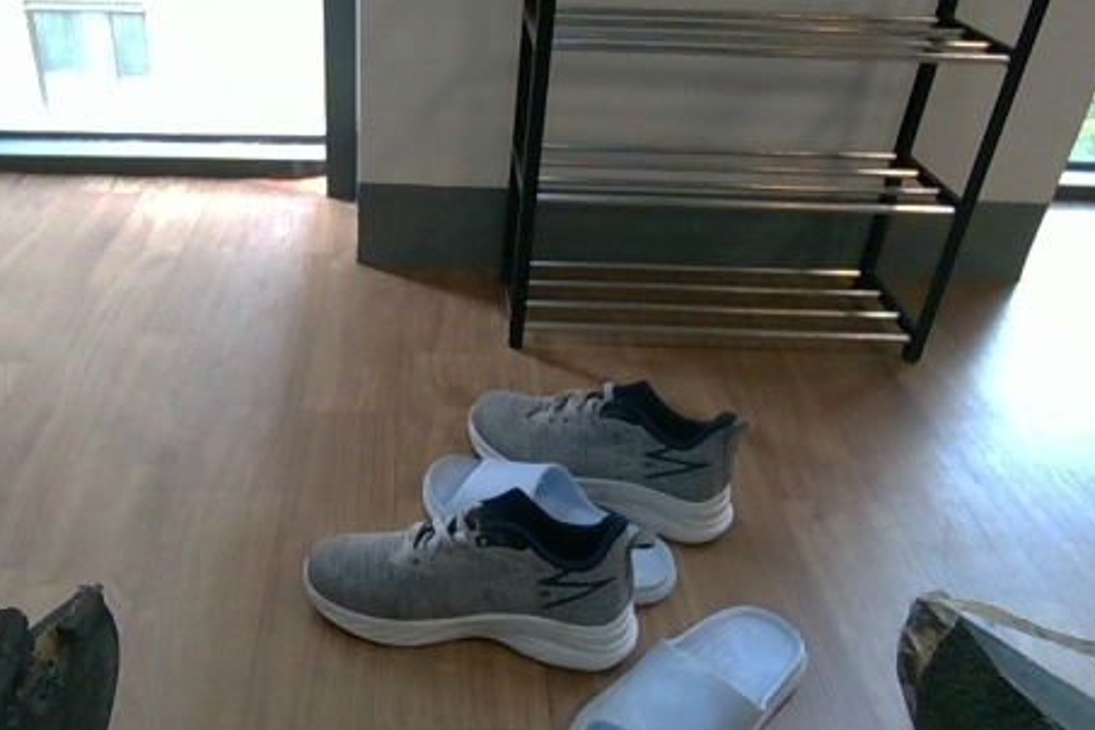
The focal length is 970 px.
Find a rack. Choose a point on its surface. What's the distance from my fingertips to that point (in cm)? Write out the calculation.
Where the fingertips would meet: pixel (497, 623), depth ≈ 10.2 cm
Rack: pixel (883, 187), depth ≈ 122.9 cm
Ahead = object depth − fingertip depth = 122.9 − 10.2 = 112.7 cm
Right of the fingertips ≈ 59.5 cm
Down from the fingertips ≈ -32.0 cm
Total distance = √(ahead² + right² + down²) = √(112.7² + 59.5² + (-32.0)²) = 131.4 cm
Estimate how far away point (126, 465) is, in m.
0.941
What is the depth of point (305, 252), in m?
1.373
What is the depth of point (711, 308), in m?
1.223
